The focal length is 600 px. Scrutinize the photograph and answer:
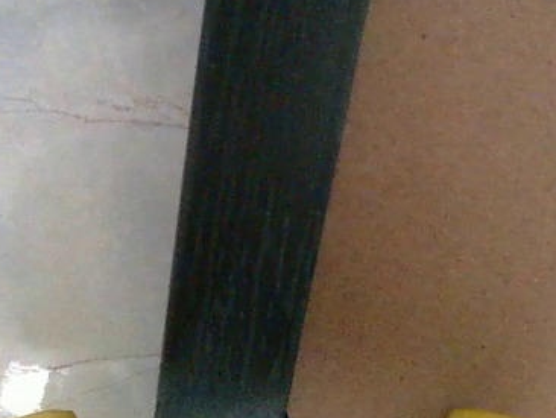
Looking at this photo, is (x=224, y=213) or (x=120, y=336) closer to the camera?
(x=224, y=213)

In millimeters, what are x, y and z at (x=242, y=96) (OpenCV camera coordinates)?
(-4, -14, 72)

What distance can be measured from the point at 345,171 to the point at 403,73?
0.056 ft

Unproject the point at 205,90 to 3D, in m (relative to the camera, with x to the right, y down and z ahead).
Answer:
(-0.009, -0.014, 0.071)

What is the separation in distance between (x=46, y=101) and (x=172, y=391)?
0.158 ft

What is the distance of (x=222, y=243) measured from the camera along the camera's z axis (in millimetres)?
77

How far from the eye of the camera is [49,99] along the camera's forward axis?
0.09m

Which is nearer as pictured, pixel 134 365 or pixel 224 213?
pixel 224 213

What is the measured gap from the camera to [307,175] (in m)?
0.08

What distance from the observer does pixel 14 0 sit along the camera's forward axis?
0.09 meters

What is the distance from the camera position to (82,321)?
10.4cm

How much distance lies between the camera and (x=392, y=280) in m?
0.10

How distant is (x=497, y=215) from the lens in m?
0.10

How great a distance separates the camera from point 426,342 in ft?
0.34

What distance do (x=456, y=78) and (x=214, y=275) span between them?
0.157 ft

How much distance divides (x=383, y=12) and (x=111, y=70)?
1.65 inches

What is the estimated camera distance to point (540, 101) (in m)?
0.09

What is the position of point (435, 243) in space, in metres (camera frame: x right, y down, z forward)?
(0.026, 0.006, 0.099)

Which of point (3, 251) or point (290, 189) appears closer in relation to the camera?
point (290, 189)

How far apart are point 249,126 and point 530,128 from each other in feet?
0.16

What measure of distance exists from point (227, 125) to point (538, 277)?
0.06 metres
